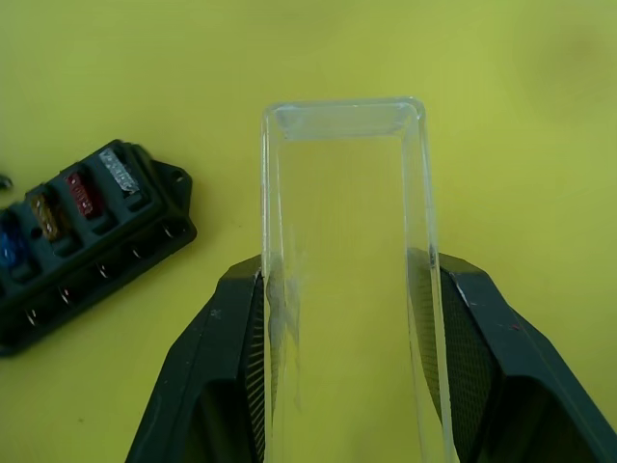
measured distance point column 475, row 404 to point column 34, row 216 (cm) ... 15.2
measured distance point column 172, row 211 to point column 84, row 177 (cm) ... 3.5
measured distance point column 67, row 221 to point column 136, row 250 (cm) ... 2.6
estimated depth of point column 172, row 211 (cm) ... 13.9
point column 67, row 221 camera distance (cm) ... 13.6
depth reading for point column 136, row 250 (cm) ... 14.1
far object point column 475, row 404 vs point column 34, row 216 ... point column 34, row 216
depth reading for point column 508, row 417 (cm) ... 6.1
